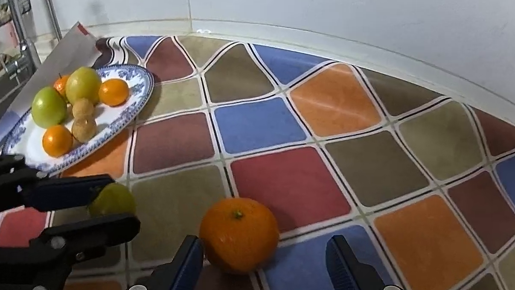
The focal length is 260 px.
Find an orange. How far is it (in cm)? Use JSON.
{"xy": [239, 234], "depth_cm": 12.2}
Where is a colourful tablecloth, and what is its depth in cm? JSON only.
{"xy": [295, 183], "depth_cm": 18.4}
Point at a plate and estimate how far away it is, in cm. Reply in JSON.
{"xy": [141, 88], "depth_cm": 26.5}
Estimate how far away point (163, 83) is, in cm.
29.0
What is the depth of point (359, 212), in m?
0.17
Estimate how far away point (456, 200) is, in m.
0.17
